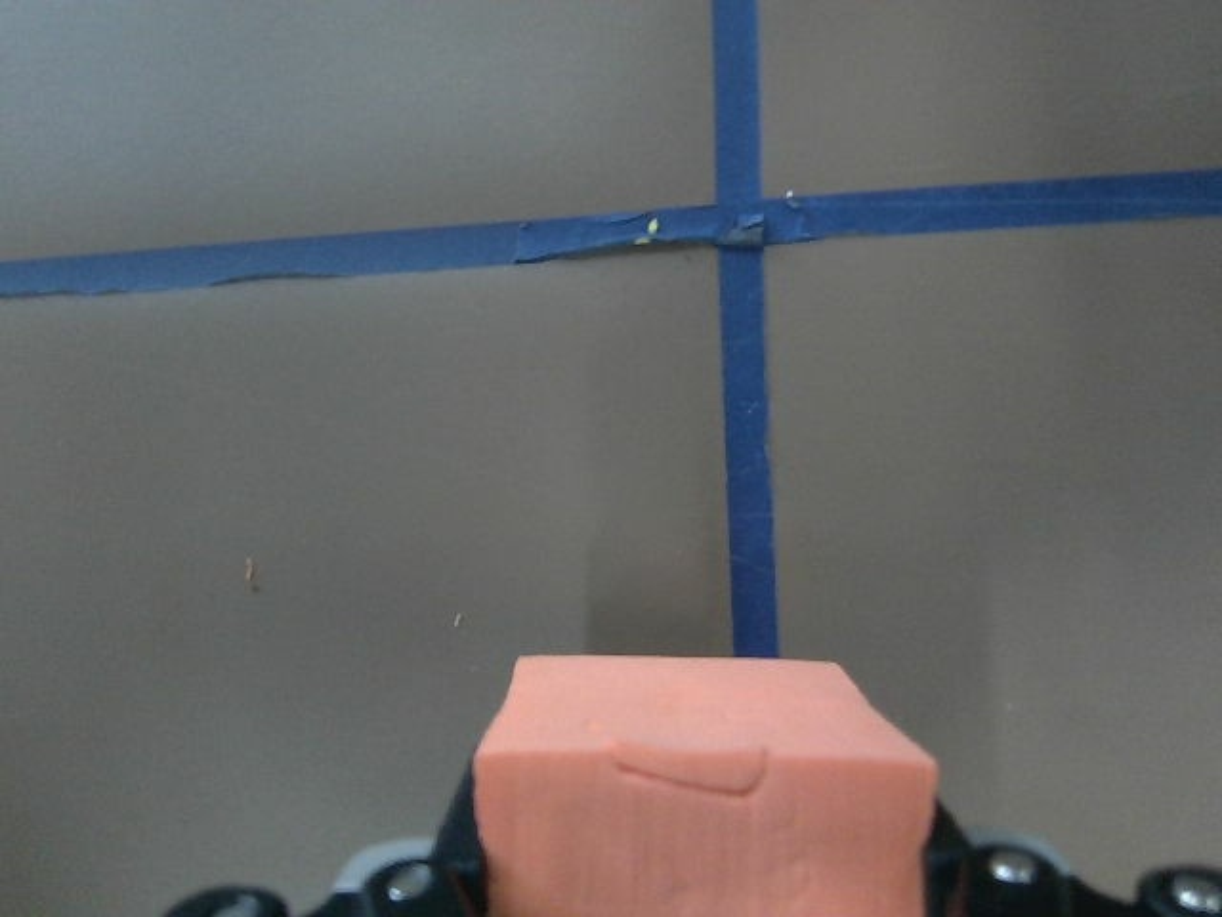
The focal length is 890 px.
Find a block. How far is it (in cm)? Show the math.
Location: (652, 788)
Opposite edges: (474, 786), (934, 786)
Size in the image = 934 − 474 = 460 px
True size ≈ 5.8 cm
Distance = focal length × true size / size in the image = 890 × 5.8 / 460 = 11.2 cm
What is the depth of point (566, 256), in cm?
19.7
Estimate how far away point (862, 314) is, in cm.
19.1
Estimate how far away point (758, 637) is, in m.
0.19
